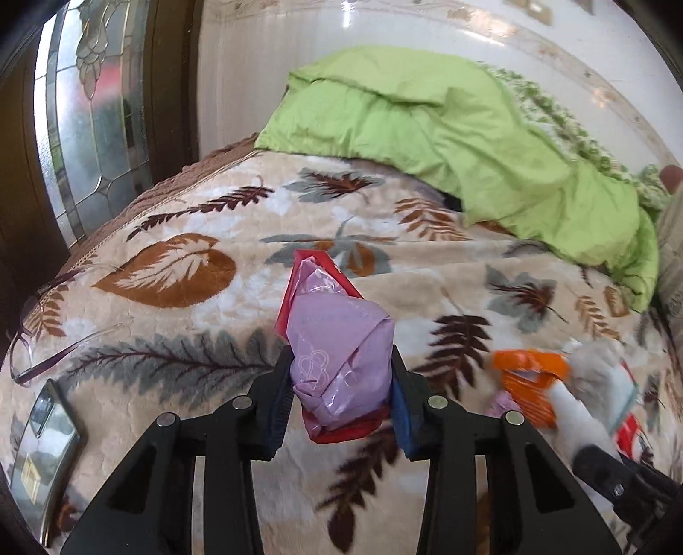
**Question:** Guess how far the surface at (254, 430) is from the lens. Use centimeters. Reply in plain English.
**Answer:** Relative to the camera, the surface at (254, 430) sits at a depth of 6.8 centimeters.

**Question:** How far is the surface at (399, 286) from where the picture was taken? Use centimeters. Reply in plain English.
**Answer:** The surface at (399, 286) appears at a camera distance of 24.8 centimeters.

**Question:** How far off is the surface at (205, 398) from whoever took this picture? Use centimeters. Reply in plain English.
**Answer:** Along the camera's viewing axis, the surface at (205, 398) is 14.6 centimeters out.

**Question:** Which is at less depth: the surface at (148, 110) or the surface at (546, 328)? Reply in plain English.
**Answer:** Of the surface at (148, 110) and the surface at (546, 328), the camera is closer to the surface at (546, 328).

